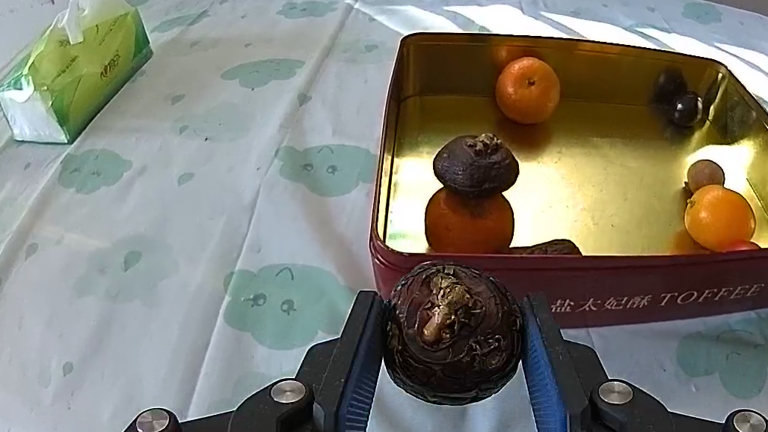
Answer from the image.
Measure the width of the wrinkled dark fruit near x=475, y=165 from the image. 3.6 cm.
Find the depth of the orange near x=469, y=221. 19.5 cm.
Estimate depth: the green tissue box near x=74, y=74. 26.3 cm.
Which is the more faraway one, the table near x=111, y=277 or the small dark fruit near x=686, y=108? The small dark fruit.
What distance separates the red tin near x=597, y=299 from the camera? 17.6 cm.
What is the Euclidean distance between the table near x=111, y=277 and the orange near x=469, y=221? 19.0 cm.
